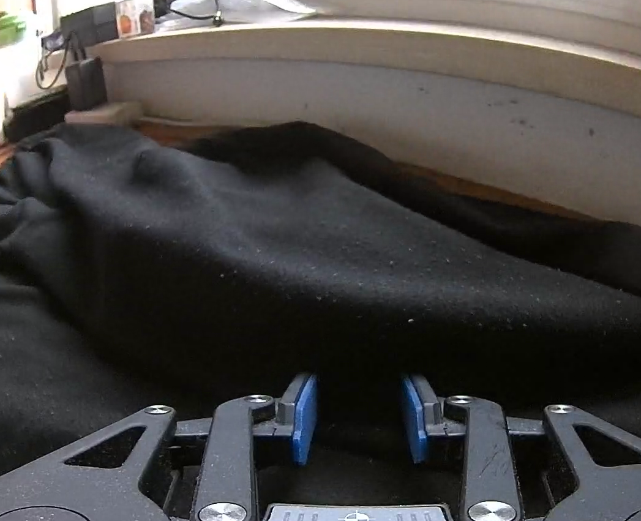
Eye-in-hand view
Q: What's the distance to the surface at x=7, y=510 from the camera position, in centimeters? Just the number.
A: 4.8
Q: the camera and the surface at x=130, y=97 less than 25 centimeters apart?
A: no
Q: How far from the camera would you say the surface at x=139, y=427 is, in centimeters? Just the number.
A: 8.0
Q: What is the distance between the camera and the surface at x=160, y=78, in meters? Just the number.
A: 0.473
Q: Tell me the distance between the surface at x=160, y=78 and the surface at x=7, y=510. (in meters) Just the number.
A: 0.509
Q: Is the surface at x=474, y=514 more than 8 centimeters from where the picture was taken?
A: no
